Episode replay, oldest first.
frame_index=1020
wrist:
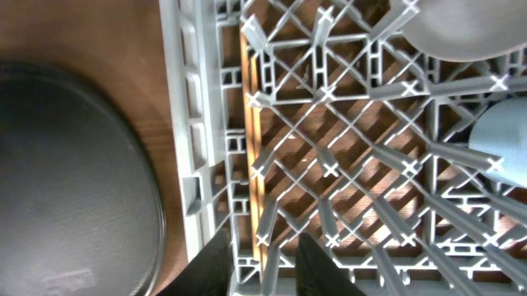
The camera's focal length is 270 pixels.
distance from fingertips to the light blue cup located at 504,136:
22.3 centimetres
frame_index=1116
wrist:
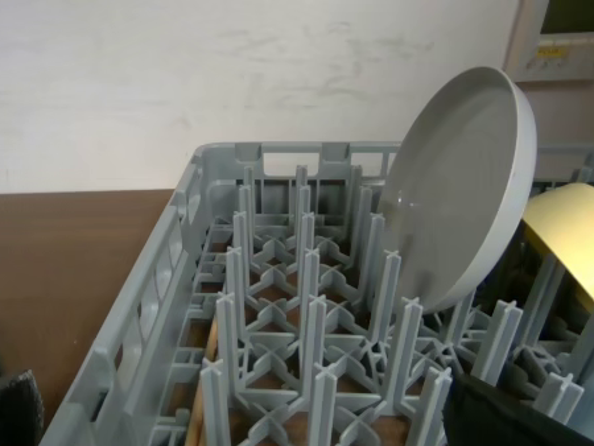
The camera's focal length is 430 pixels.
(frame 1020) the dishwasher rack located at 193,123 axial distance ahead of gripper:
13.0 centimetres
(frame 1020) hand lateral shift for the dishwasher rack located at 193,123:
Left 5.4 centimetres
